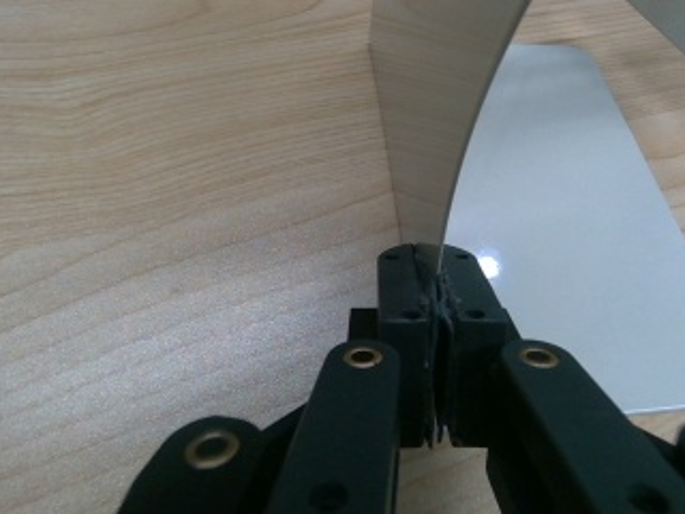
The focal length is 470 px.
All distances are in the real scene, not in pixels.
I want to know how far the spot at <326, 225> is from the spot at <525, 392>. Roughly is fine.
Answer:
Approx. 8cm
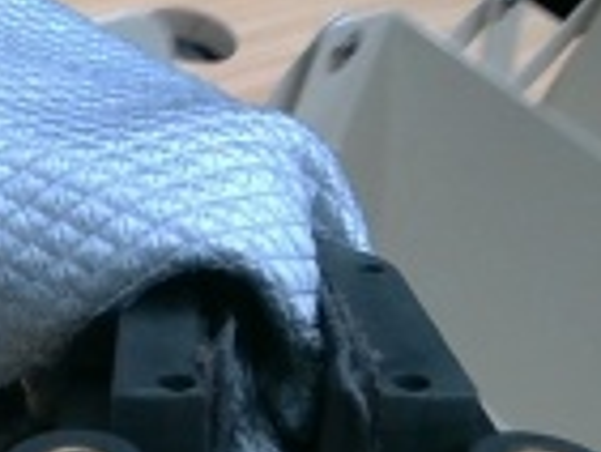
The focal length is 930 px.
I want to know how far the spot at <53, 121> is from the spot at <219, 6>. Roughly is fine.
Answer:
Approx. 42cm
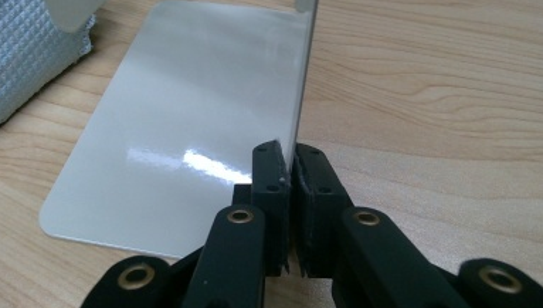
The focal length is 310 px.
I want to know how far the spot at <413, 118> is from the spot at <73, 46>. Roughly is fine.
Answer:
Approx. 16cm
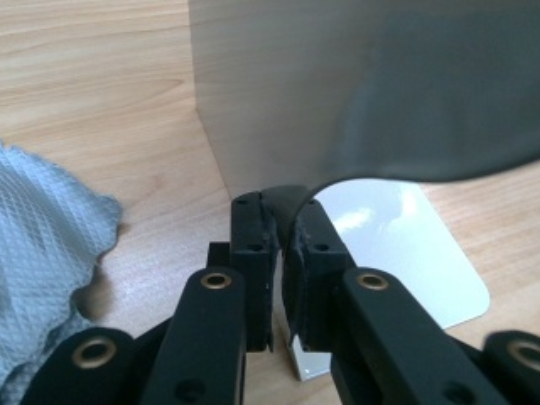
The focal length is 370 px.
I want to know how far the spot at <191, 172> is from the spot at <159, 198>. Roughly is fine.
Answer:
Approx. 2cm
